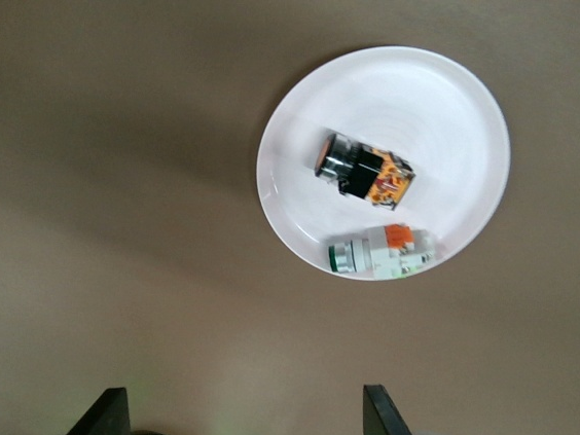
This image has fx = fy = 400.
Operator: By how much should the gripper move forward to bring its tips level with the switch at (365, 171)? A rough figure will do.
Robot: 131 millimetres
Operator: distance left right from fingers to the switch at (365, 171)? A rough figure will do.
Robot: Right by 79 millimetres
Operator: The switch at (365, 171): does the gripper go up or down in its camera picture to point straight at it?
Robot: Up
